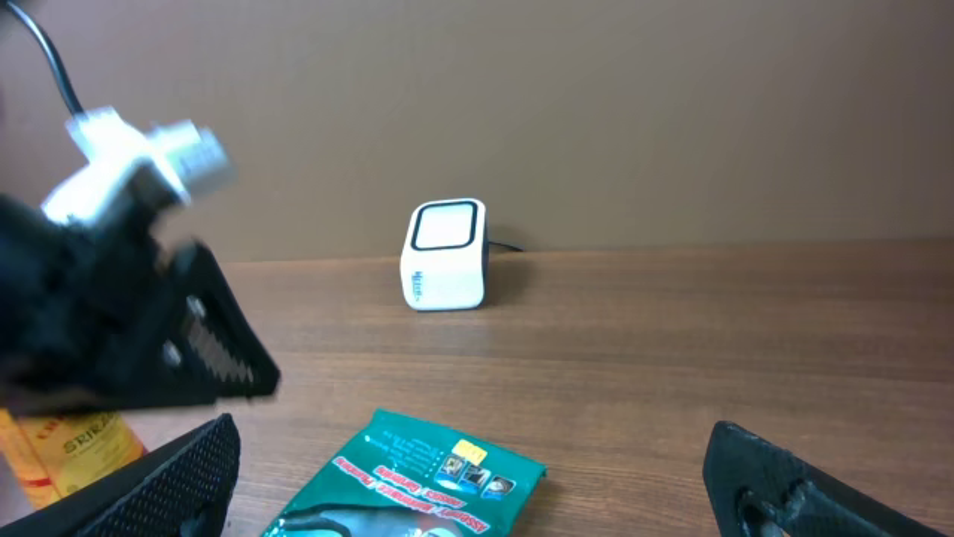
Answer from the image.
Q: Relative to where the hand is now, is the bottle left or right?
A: Looks like left.
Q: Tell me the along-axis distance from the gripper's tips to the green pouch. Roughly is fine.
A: I'd say 6 in.
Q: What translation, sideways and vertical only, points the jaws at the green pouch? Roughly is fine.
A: Translate 1 in to the left and 7 in down.
